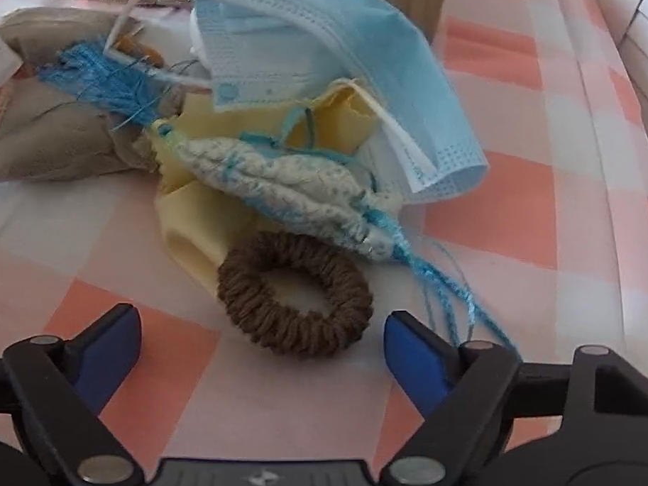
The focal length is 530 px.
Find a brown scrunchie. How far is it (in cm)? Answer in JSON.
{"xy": [279, 327], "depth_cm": 15.0}
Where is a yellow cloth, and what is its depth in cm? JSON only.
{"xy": [204, 221], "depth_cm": 17.7}
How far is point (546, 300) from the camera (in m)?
0.17
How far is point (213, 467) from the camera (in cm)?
6.2
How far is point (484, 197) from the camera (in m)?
0.20
